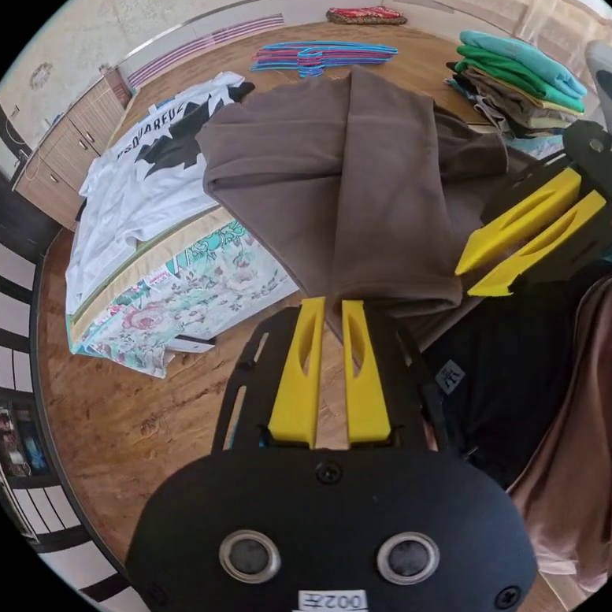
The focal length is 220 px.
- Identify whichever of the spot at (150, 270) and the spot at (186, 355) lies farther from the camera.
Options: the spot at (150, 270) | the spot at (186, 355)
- the spot at (186, 355)
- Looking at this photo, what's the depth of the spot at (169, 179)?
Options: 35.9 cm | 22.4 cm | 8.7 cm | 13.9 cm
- 35.9 cm
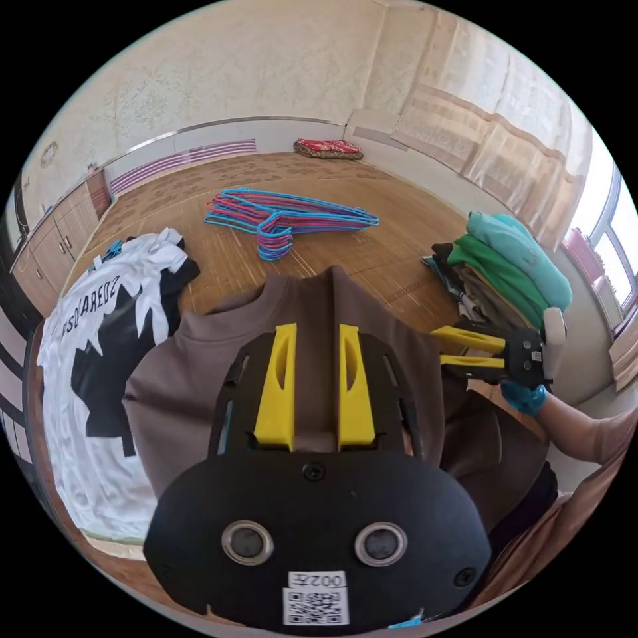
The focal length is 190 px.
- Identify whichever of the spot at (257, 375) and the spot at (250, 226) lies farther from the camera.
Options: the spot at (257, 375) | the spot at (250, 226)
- the spot at (250, 226)
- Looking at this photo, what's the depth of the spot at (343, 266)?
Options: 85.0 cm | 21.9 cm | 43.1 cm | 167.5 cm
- 43.1 cm
